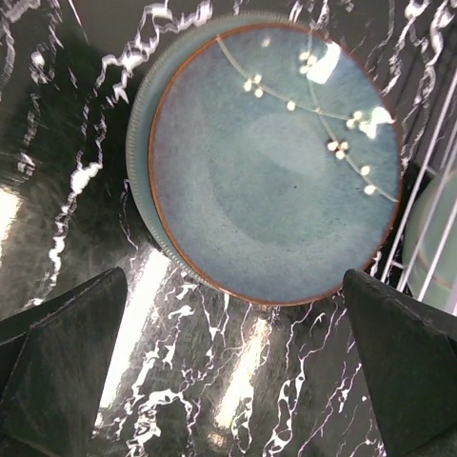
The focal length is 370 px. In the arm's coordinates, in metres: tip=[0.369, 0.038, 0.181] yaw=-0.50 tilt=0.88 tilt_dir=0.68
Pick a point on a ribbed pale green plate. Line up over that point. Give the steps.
Ribbed pale green plate: at (139, 162)
Where the gripper would land: (164, 246)
Gap right in the image ≈ -0.016 m
Gap up in the image ≈ 0.057 m
Image right, in the arm's axes = (cos(yaw), sin(yaw)) = (cos(-0.50), sin(-0.50)) = (0.878, -0.479)
Image up, in the arm's axes = (-sin(yaw), cos(yaw)) = (0.479, 0.878)
Move = gap right * image right + gap up * image up = -0.016 * (0.878, -0.479) + 0.057 * (0.479, 0.878) = (0.013, 0.058) m
Target = tip + move = (0.369, 0.038) + (0.013, 0.058) = (0.382, 0.096) m
Distance to move = sqrt(0.013^2 + 0.058^2) = 0.059 m
Already lined up (within 0.02 m)? 0.059 >= 0.02, so no
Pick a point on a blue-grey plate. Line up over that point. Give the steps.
Blue-grey plate: at (269, 162)
Where the gripper would land: (164, 246)
Gap right in the image ≈ 0.085 m
Gap up in the image ≈ 0.064 m
Image right, in the arm's axes = (cos(yaw), sin(yaw)) = (cos(-0.50), sin(-0.50)) = (0.878, -0.479)
Image up, in the arm's axes = (-sin(yaw), cos(yaw)) = (0.479, 0.878)
Move = gap right * image right + gap up * image up = 0.085 * (0.878, -0.479) + 0.064 * (0.479, 0.878) = (0.105, 0.015) m
Target = tip + move = (0.369, 0.038) + (0.105, 0.015) = (0.474, 0.053) m
Distance to move = sqrt(0.105^2 + 0.015^2) = 0.106 m
Already lined up (within 0.02 m)? 0.106 >= 0.02, so no
